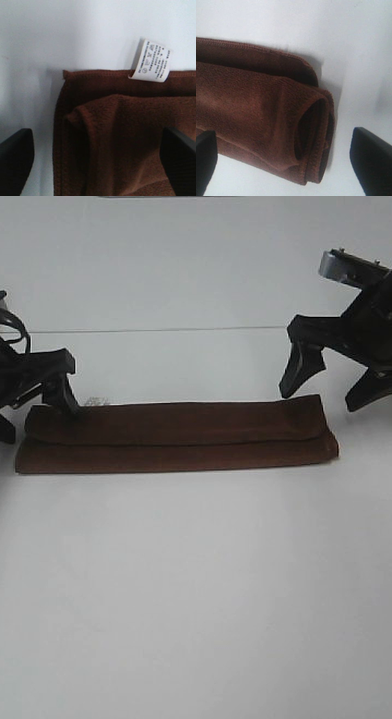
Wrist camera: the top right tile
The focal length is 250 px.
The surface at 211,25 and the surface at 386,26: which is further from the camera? the surface at 211,25
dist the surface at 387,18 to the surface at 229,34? ~114 millimeters
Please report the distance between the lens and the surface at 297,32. ~177 millimeters
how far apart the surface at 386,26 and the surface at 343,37 ~26 millimeters
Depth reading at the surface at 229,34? ~195 millimeters
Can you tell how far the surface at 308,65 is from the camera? ~177 millimeters
